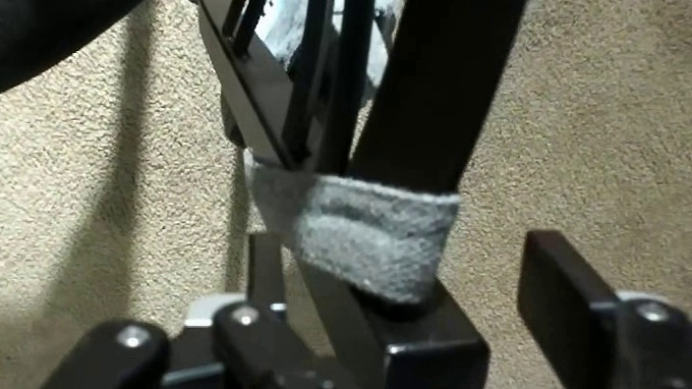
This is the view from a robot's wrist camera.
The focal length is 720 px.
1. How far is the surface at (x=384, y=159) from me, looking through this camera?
Estimated at 174 millimetres.
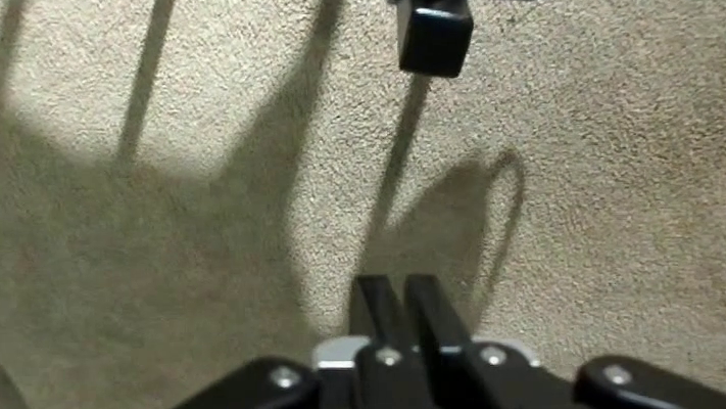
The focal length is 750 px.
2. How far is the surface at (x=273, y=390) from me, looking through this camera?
Estimated at 113 millimetres.
